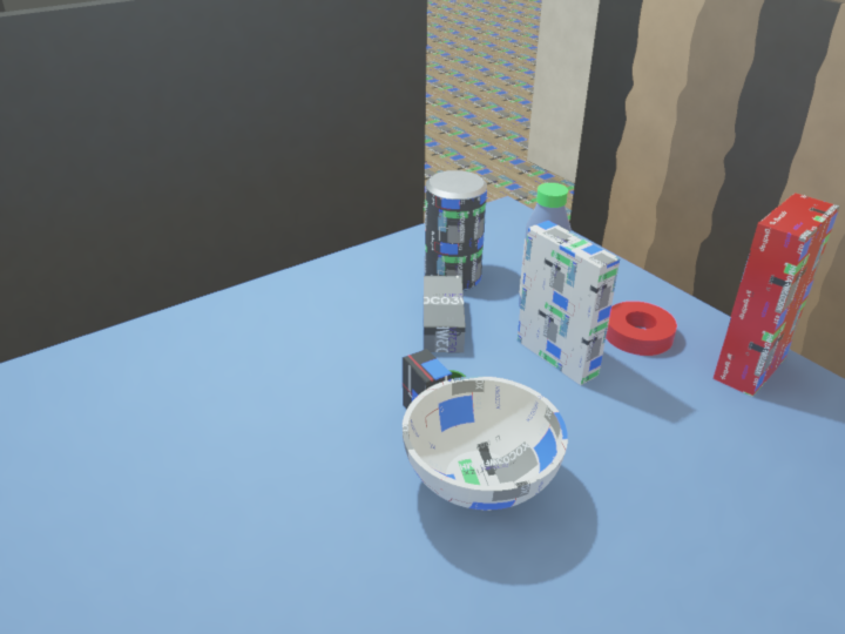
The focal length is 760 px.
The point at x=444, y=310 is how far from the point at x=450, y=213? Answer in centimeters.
10.7

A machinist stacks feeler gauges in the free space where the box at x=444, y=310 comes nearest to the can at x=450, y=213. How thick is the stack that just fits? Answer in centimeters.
1.3

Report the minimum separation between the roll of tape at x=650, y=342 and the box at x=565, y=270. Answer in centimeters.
4.9

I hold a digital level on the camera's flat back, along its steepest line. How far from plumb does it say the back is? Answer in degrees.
35

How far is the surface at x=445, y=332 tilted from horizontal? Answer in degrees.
88

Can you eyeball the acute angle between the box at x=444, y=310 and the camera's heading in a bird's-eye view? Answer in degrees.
0

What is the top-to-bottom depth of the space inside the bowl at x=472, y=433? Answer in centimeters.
5.2

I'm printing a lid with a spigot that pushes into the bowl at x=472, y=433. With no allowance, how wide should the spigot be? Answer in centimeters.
12.0

